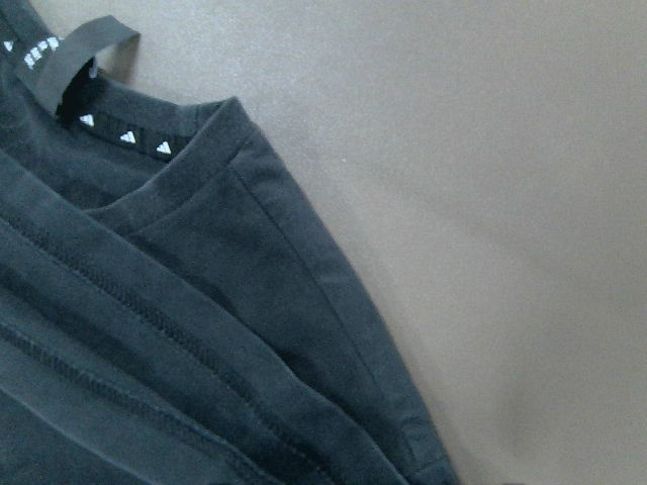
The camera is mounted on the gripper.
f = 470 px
Query: Does pixel 633,411 lie beyond 0.08 m of the camera?
Result: yes
Query: Could you estimate how far pixel 442,150 is from the camera? Roughly is fine.
Result: 0.17 m
Query: Distance of pixel 255,173 from the lens? Roughly is fine.
Result: 0.18 m
